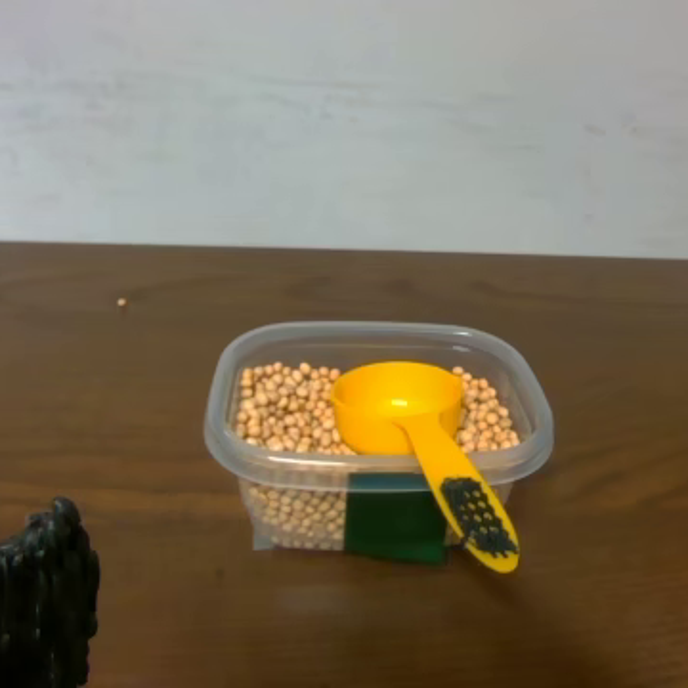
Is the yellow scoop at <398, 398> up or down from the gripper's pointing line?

down

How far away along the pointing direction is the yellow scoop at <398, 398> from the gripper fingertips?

20.2 centimeters

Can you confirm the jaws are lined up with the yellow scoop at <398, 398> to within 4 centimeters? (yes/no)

no

